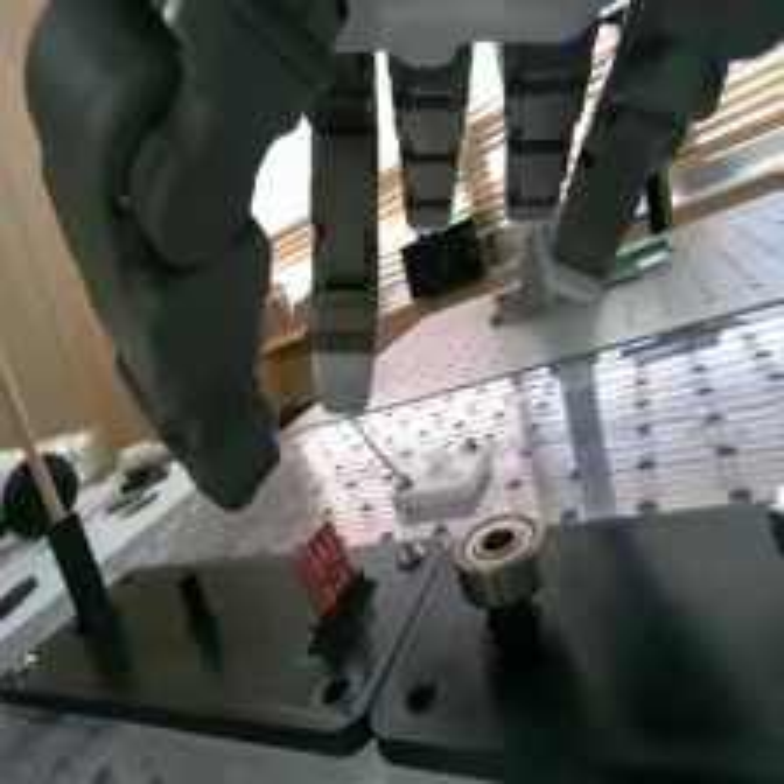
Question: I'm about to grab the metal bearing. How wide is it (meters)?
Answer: 0.020 m

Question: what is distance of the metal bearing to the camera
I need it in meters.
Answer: 0.119 m

